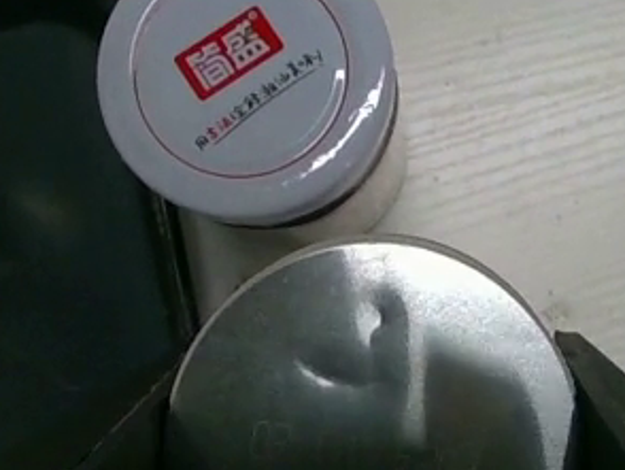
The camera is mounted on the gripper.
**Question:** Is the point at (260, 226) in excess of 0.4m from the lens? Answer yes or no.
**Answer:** No.

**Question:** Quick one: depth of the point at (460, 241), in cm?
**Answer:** 26.0

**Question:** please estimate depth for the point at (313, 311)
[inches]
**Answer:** 4.4

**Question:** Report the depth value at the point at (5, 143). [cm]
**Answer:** 28.2

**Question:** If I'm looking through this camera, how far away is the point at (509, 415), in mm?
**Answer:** 107

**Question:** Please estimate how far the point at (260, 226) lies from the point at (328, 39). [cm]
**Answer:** 4.2

